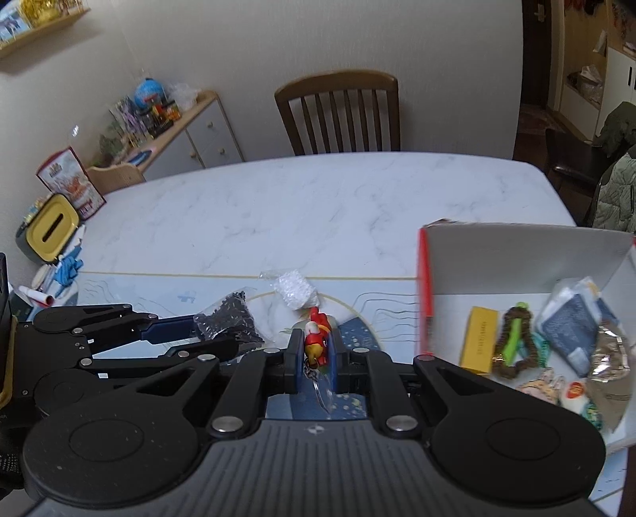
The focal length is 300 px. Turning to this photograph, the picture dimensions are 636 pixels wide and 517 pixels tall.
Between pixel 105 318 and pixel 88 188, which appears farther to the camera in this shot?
pixel 88 188

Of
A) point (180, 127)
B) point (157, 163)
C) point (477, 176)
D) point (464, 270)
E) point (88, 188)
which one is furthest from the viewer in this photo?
point (180, 127)

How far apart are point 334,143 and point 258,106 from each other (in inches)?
14.65

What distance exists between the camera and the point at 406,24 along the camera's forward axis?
76.2cm

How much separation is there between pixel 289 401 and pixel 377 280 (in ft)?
0.578

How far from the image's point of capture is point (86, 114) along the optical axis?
745 mm

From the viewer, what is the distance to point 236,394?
0.220 feet

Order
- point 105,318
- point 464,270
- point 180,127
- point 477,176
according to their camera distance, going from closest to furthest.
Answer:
point 105,318 → point 464,270 → point 477,176 → point 180,127

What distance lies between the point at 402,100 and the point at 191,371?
1219 mm

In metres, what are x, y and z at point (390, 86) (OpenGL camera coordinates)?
(0.251, 0.599, -0.845)

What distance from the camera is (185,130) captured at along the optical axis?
2.997 feet

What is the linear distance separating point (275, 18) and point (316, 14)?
15.1 cm

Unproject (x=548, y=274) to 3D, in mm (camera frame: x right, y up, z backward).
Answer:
(264, -10, -261)

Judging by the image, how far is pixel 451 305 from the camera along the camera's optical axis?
1.023ft

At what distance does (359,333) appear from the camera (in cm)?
32.2

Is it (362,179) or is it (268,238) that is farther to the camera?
(362,179)

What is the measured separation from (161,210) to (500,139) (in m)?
1.307

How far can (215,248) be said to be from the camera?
1.531 feet

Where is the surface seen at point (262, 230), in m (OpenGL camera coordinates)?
(-0.083, 0.055, -0.465)

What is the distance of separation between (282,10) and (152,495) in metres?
1.221

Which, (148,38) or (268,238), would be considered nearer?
(268,238)

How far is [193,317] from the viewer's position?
0.211 meters

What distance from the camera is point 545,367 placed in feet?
0.727
